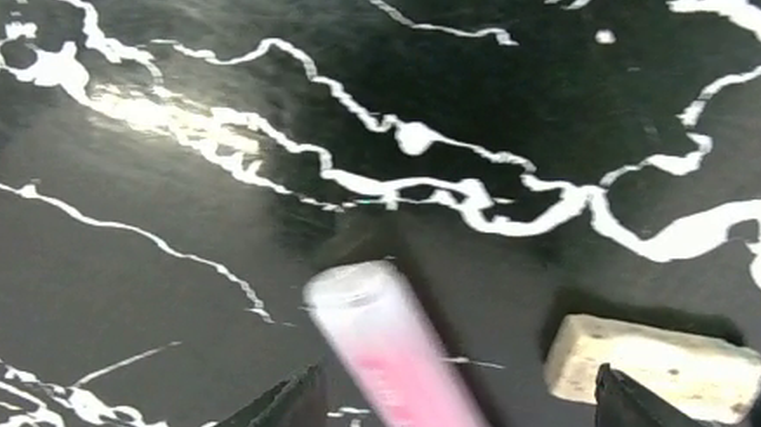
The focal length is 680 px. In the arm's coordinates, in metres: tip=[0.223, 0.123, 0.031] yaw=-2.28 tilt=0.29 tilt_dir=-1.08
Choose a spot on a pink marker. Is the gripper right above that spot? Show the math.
Pink marker: at (365, 309)
Where the gripper would land: (445, 315)
Error right in the picture ~ -0.018 m
Error up in the picture ~ 0.012 m
Picture right, in the arm's axes = (cos(yaw), sin(yaw)) = (cos(-2.28), sin(-2.28)) = (-0.651, -0.759)
Picture up, in the arm's axes = (-sin(yaw), cos(yaw)) = (0.759, -0.651)
Move = error right * picture right + error up * picture up = -0.018 * (-0.651, -0.759) + 0.012 * (0.759, -0.651) = (0.021, 0.006) m
Goal = tip + move = (0.223, 0.123) + (0.021, 0.006) = (0.244, 0.129) m
Distance to move = sqrt(0.021**2 + 0.006**2) = 0.022 m
Lined up (within 0.02 m)? 0.022 >= 0.02, so no
